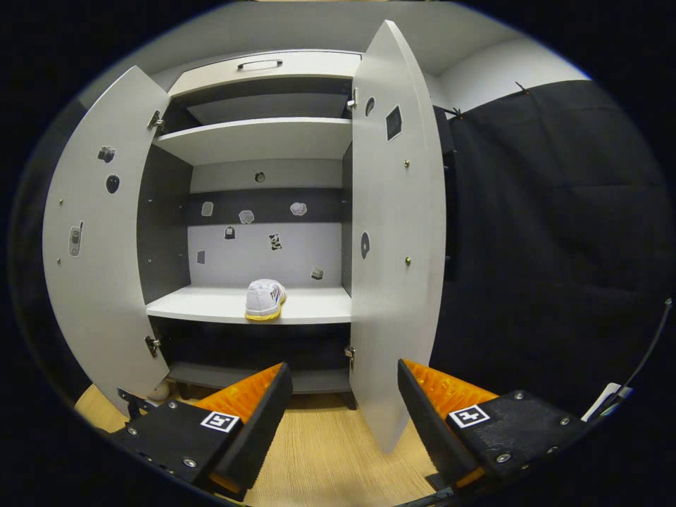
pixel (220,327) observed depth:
65.1 cm
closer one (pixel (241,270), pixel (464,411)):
pixel (464,411)
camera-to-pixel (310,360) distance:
51.9 cm
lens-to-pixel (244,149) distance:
52.0 cm
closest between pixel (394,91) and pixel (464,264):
pixel (394,91)
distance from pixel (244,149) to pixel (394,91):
47.8 cm
